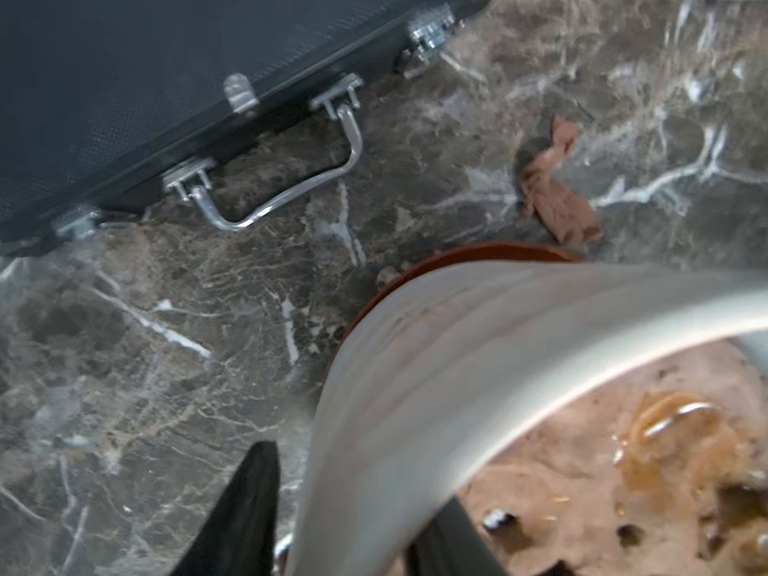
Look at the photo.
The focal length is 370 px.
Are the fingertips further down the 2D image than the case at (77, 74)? Yes.
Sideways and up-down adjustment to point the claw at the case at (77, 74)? 0.123 metres left, 0.079 metres up.
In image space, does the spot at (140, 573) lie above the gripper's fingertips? No.
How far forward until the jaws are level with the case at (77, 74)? 0.128 metres.
